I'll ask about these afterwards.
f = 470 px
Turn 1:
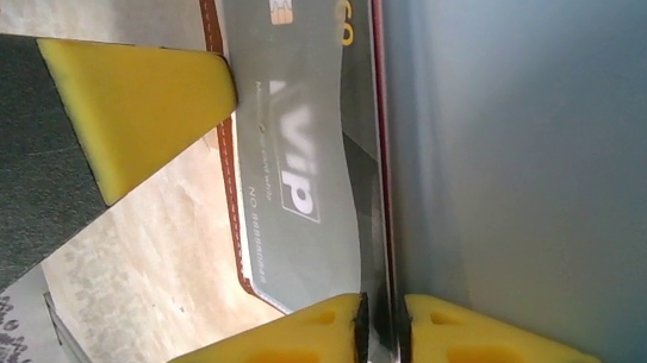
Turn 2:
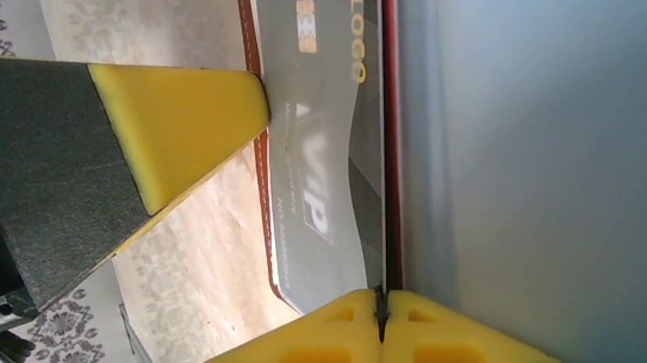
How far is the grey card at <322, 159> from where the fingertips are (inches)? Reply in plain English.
About 1.4 inches.
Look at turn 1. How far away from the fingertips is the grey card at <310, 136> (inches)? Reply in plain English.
My estimate: 1.6 inches.
